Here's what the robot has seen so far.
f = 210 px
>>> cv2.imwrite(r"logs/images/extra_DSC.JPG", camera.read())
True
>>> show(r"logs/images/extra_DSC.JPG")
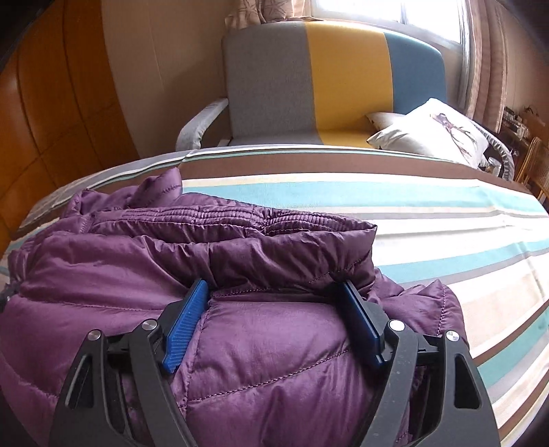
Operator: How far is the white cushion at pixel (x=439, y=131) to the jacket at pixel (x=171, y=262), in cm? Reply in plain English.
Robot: approx 71.7 cm
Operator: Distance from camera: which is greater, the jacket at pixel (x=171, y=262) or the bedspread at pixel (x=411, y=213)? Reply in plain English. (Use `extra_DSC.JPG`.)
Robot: The bedspread.
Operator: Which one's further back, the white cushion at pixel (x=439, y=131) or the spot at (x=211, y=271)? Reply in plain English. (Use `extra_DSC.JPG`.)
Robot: The white cushion at pixel (x=439, y=131) is the farther one.
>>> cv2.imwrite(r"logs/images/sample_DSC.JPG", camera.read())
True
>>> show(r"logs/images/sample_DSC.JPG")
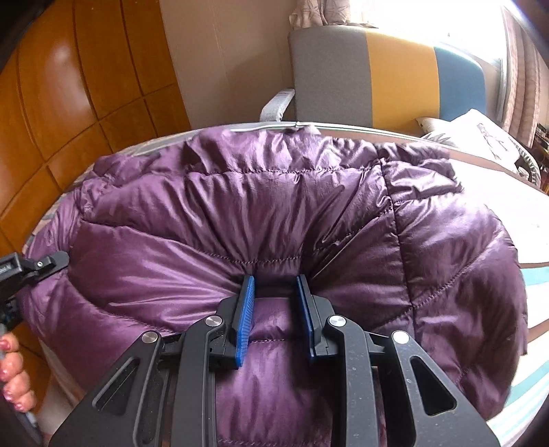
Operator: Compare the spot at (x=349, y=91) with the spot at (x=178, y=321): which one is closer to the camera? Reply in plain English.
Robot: The spot at (x=178, y=321), I think.
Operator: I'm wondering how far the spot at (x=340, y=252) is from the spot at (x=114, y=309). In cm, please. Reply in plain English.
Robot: Roughly 15.4 cm in a straight line.
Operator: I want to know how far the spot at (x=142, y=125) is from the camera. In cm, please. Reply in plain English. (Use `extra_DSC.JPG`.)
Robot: The camera is 113.4 cm from the spot at (x=142, y=125).
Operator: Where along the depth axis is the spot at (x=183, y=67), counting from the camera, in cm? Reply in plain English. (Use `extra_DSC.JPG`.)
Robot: 87.5 cm or so.
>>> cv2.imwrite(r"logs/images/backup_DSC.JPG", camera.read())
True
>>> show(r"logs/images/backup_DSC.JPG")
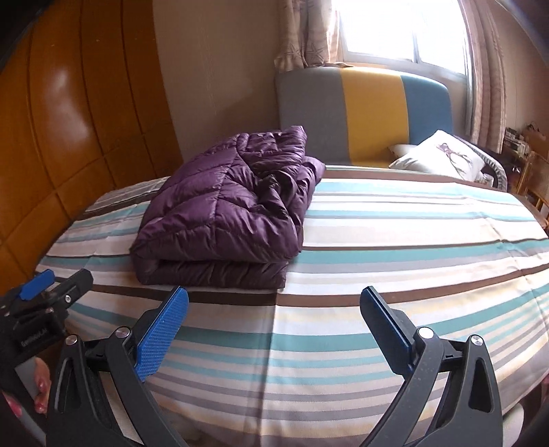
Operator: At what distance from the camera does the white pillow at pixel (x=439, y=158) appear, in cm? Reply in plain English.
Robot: That's 61.0 cm.
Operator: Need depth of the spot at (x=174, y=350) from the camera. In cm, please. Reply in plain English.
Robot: It's about 18.0 cm away.
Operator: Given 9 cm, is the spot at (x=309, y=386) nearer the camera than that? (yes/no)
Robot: no
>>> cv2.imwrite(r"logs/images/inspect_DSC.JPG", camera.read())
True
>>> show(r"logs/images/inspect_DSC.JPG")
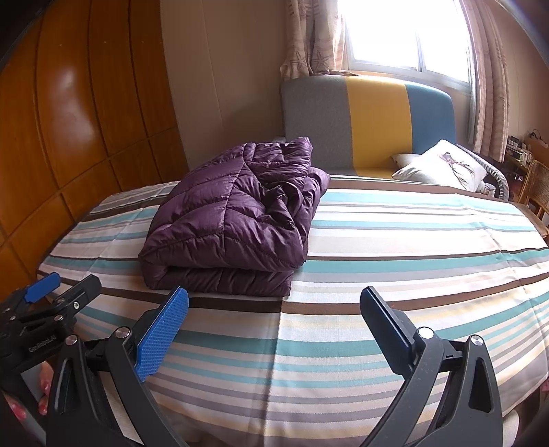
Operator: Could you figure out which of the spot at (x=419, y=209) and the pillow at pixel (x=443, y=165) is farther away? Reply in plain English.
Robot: The pillow at pixel (x=443, y=165) sits farther back.
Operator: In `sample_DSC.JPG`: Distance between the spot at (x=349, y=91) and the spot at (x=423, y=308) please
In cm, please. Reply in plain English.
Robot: The distance is about 99.5 cm.
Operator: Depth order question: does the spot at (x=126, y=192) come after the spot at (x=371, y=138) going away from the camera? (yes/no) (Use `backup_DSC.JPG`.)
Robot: no
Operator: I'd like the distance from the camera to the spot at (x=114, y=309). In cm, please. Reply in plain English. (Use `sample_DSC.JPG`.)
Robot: It's roughly 10.0 cm from the lens.
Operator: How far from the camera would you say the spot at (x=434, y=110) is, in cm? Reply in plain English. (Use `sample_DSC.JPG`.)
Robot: 68.6 cm from the camera.
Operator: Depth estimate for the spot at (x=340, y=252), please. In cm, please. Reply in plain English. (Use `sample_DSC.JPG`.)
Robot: The spot at (x=340, y=252) sits about 12.6 cm away.
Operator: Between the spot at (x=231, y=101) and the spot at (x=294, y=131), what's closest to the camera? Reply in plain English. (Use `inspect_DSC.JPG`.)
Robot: The spot at (x=294, y=131) is the nearer one.
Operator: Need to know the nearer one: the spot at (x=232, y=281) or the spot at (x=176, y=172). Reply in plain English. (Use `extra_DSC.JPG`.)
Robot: The spot at (x=232, y=281) is nearer the lens.
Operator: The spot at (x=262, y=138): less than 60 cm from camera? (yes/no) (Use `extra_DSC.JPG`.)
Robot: no
